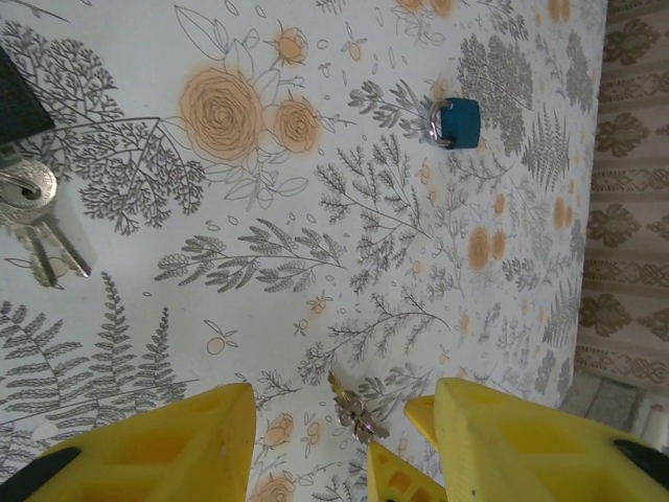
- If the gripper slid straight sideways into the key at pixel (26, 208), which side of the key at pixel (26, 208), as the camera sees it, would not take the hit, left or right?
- left
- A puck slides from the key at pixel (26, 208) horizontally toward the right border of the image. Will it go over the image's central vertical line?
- yes
